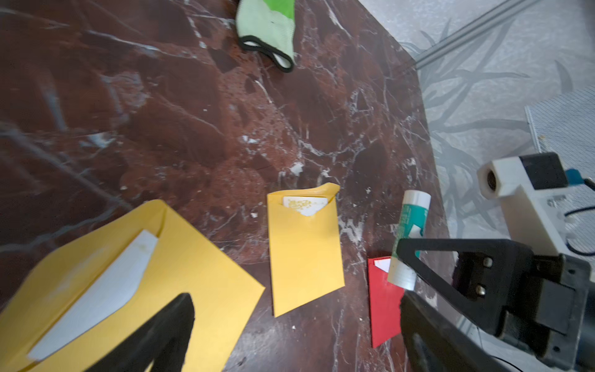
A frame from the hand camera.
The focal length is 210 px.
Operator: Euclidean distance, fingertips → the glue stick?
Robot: 181 mm
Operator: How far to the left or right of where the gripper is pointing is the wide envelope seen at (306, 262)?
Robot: 12 mm to the right
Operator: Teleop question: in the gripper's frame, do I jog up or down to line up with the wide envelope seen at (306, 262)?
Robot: down
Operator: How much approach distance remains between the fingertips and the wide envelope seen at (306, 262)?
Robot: 110 mm
